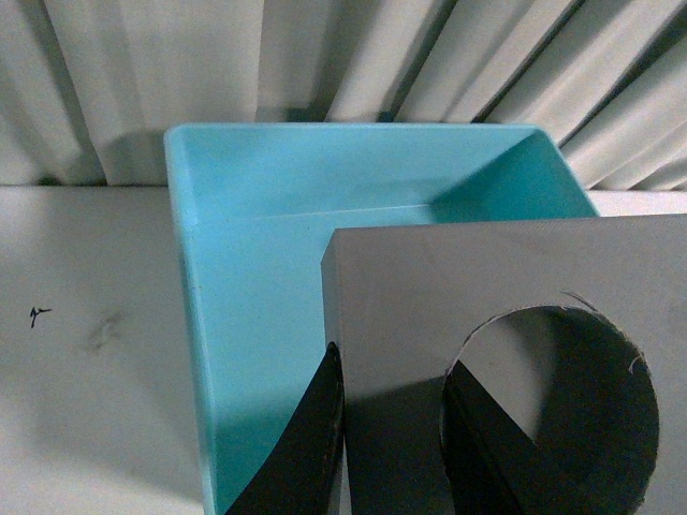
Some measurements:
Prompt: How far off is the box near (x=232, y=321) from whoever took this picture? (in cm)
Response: ~32 cm

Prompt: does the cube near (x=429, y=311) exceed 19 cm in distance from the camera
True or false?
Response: false

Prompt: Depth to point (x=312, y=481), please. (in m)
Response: ~0.06 m

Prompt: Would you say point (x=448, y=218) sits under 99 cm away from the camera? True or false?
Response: true

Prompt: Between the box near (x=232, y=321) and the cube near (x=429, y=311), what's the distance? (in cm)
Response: ~26 cm

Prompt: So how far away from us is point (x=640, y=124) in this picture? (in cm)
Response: ~41 cm

